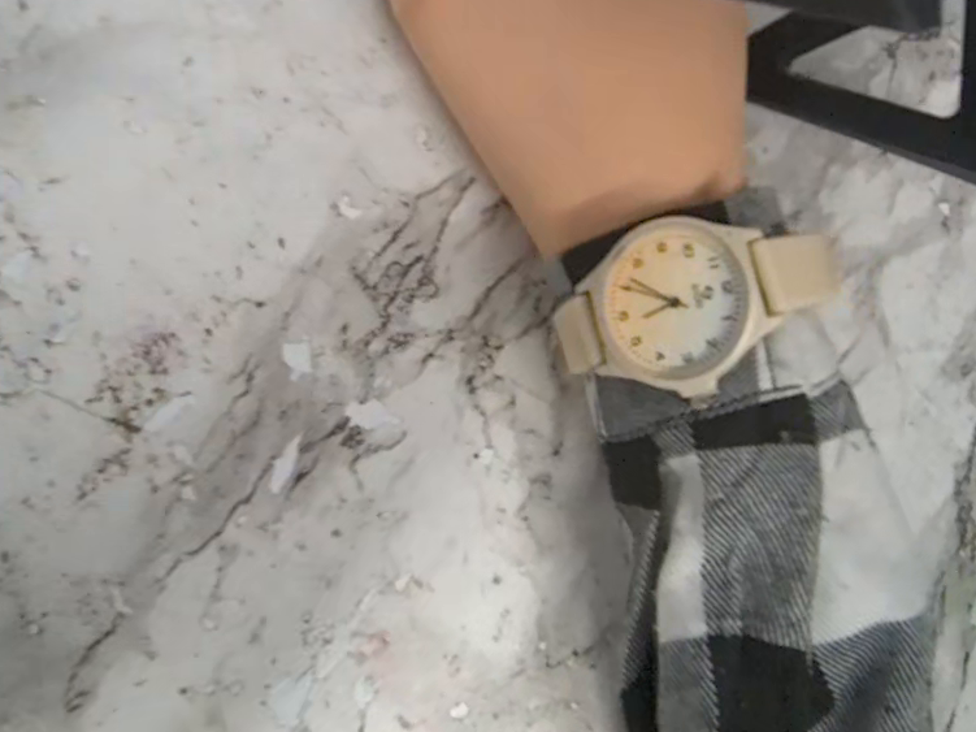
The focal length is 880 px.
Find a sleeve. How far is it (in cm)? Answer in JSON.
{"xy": [784, 602], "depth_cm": 18.6}
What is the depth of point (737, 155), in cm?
19.9
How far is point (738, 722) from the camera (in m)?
0.18
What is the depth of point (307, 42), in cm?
20.7
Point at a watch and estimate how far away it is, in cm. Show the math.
Pixel: (689, 289)
Opposite edges: (680, 396), (710, 220)
Apparent size = √((710 − 680)² + (396 − 220)²) = 179 px
True size ≈ 3.6 cm
Depth = focal length × true size ÷ apparent size = 880 × 3.6 ÷ 179 = 17.7 cm
